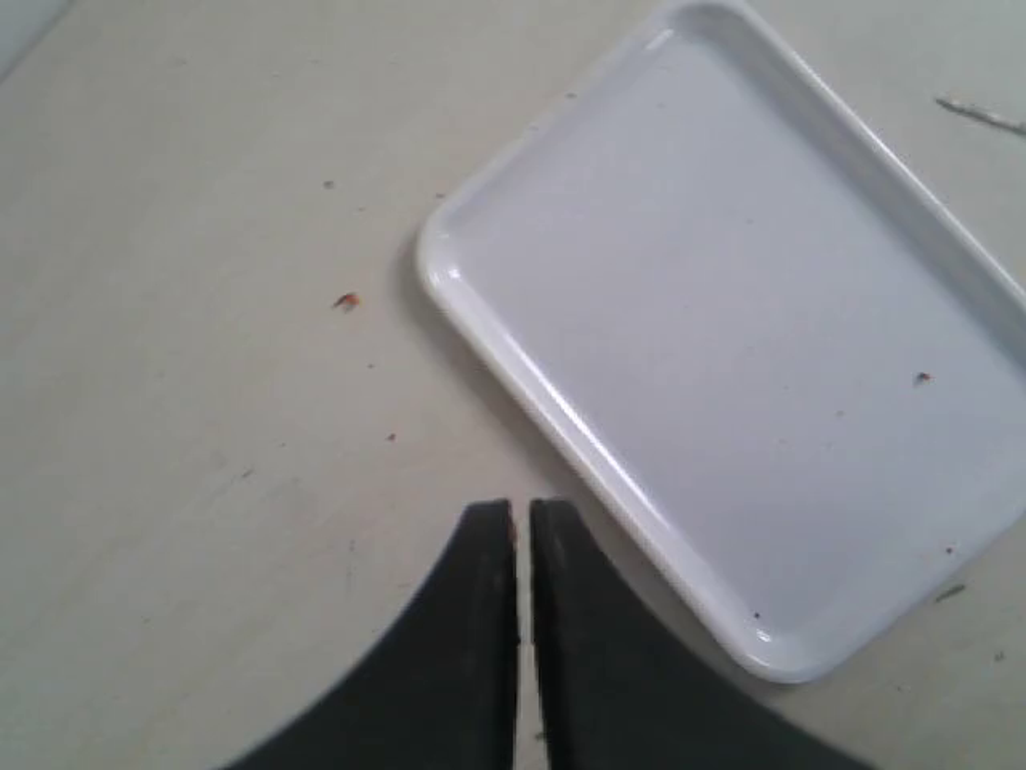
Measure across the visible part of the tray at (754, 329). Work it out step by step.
Actual size ≈ 26.7 cm
Opposite edges: (560, 108), (958, 567)
Apparent size = √((958 − 560)² + (567 − 108)²) = 608 px
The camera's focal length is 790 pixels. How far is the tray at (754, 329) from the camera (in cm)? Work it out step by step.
Depth = focal length × actual size / apparent size = 790 × 26.7 / 608 = 34.7 cm
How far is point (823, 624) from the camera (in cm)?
34.6
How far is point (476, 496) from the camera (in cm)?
36.2
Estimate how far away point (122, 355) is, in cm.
38.0
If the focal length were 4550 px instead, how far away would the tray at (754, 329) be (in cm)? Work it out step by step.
Depth = focal length × actual size / apparent size = 4550 × 26.7 / 608 = 199.8 cm
